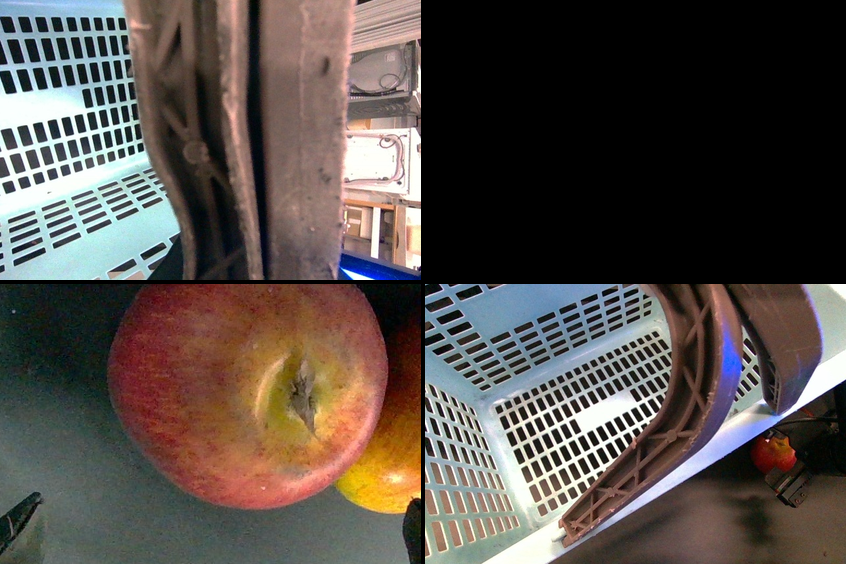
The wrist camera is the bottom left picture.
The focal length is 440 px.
<question>How far do the fingertips need to slide left or right to match up with the apple seen at [249, 371] (centimeters)?</question>
<answer>It's 0.6 cm right.</answer>
<question>From this vantage point, how far off is the apple seen at [249, 371] (centimeters)?</question>
<answer>It's about 9.7 cm away.</answer>
